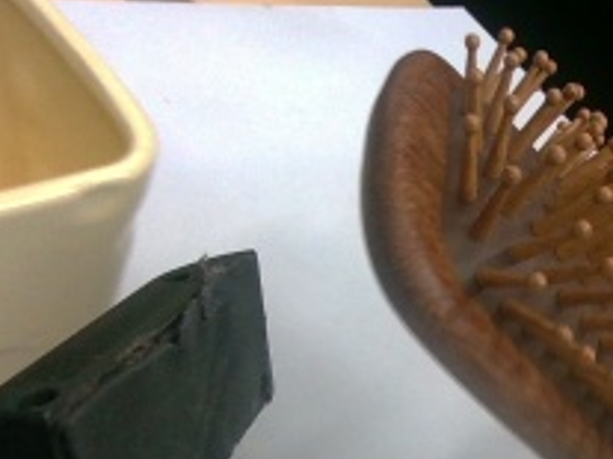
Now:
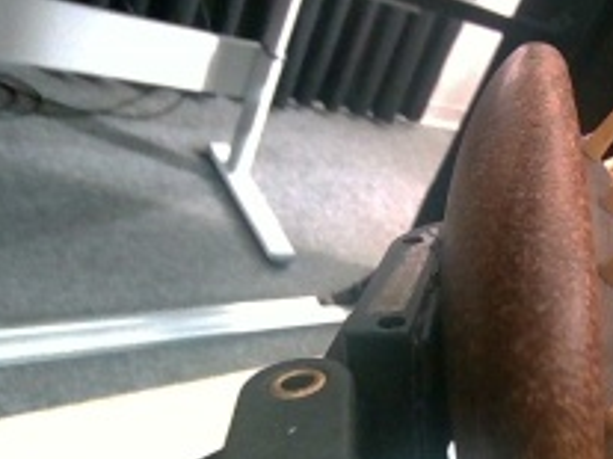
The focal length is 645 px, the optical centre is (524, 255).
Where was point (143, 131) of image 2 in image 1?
out of view
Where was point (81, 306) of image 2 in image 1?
out of view
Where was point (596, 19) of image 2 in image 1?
out of view
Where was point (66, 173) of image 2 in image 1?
out of view
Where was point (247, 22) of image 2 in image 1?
out of view
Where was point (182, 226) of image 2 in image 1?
out of view
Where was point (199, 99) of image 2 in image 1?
out of view
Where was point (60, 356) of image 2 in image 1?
out of view
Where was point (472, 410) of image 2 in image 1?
on the gripper
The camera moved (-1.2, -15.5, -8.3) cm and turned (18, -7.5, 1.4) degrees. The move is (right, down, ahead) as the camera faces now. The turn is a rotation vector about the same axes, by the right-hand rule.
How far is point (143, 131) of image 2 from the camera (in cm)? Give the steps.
Match in image 1: out of view, so can't triangulate
Depth by eye ≈ 175.1 cm
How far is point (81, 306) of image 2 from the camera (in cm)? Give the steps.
Match in image 1: out of view, so can't triangulate
Depth by eye ≈ 122.3 cm
